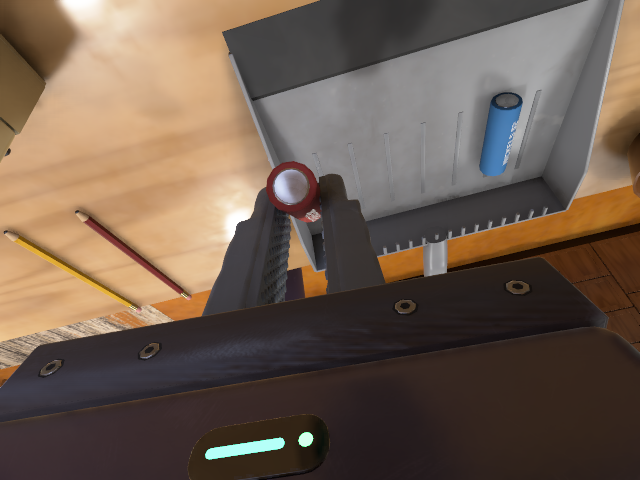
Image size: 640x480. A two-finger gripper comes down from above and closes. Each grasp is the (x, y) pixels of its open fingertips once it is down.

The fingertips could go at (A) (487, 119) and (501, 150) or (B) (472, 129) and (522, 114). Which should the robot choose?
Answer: B

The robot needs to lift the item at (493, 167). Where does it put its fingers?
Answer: [[469, 140], [519, 127]]

